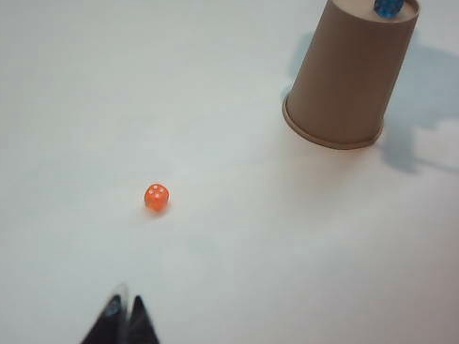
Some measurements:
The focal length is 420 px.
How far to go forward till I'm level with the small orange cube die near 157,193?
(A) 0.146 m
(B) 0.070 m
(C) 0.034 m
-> A
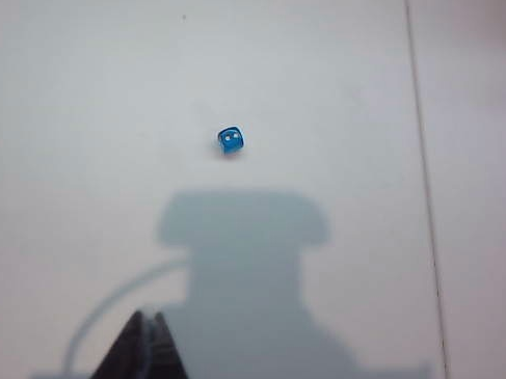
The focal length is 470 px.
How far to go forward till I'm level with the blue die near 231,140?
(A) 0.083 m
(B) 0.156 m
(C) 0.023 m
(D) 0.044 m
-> B
